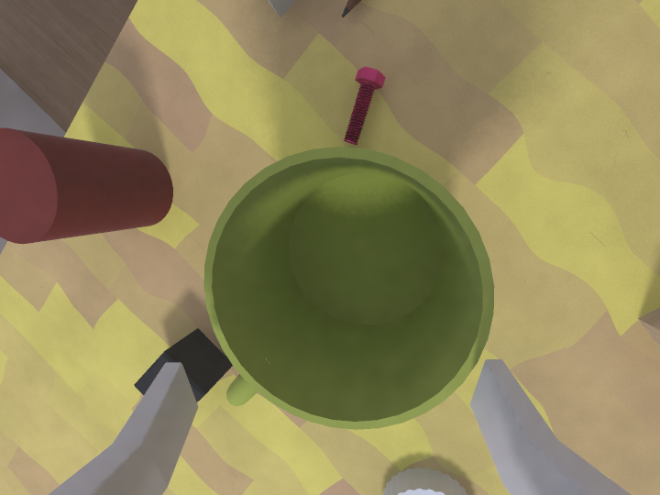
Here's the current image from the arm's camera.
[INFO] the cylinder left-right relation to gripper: left
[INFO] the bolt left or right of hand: right
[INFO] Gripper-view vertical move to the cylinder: up
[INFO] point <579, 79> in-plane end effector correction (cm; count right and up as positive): [11, 7]
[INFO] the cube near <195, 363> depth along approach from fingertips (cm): 7
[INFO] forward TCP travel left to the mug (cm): 9
